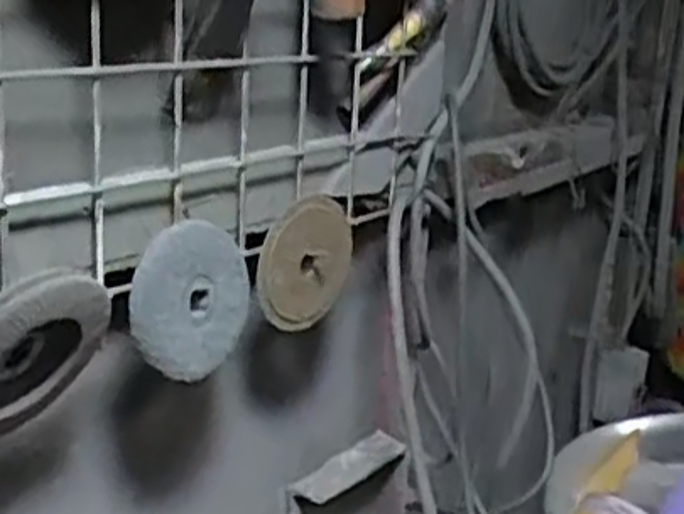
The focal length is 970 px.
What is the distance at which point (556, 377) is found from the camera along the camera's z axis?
128.8 cm

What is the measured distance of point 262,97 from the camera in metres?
0.598

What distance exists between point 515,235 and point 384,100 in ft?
1.541

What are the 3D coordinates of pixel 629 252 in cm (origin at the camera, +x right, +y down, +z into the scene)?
(37.3, -0.5, 127.5)

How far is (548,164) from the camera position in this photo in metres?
0.982

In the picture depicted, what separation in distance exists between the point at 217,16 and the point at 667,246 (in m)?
0.949

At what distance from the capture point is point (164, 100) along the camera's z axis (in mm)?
521

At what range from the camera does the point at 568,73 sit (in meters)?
1.030

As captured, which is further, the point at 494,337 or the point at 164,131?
the point at 494,337

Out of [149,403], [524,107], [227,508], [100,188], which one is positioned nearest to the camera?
[100,188]

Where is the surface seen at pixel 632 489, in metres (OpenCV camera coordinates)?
(0.294, 0.235, 0.994)

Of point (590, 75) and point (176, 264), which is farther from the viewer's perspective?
point (590, 75)

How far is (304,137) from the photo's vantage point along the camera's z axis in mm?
612

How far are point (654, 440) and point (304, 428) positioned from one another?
0.475 m

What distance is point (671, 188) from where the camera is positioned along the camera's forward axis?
1291 mm

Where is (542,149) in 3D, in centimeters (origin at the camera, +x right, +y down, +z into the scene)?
(20.2, -10.8, 98.4)

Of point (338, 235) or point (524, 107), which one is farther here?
point (524, 107)

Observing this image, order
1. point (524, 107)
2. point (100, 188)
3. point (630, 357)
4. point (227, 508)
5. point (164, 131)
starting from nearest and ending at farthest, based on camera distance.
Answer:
point (100, 188) < point (164, 131) < point (227, 508) < point (524, 107) < point (630, 357)

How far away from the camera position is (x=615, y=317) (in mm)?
1317

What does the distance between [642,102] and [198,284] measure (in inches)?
32.20

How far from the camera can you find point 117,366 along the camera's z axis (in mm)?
558

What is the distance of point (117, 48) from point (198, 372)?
7.19 inches

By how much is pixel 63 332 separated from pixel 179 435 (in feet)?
0.652
